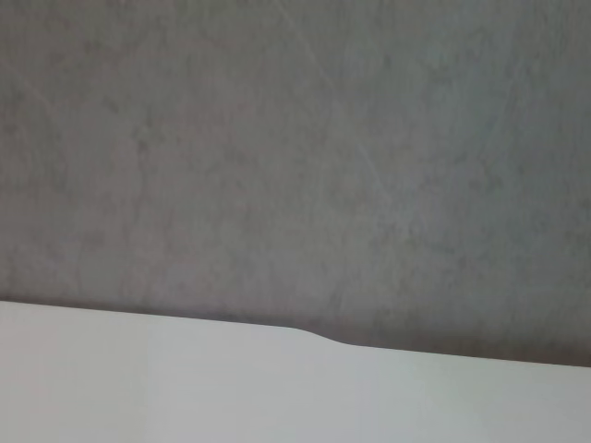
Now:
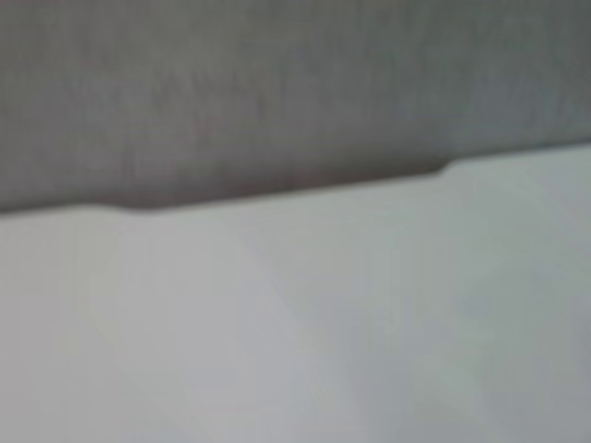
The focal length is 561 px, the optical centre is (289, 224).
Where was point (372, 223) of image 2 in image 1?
[559, 413]
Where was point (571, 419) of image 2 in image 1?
out of view
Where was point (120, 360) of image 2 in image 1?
out of view
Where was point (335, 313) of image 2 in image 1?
out of view
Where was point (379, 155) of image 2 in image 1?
[549, 355]
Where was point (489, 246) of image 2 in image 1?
out of view
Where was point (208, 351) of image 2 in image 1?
out of view
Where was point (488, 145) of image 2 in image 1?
out of view
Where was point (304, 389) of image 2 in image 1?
out of view
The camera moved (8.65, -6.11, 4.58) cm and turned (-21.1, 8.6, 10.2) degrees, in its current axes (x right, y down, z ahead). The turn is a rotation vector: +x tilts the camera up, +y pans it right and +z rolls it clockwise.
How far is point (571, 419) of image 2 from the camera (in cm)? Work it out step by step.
In image 1: out of view, so can't triangulate
Estimated depth ≈ 31.2 cm
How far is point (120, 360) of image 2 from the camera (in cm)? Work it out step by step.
In image 1: out of view, so can't triangulate
Estimated depth ≈ 31.8 cm
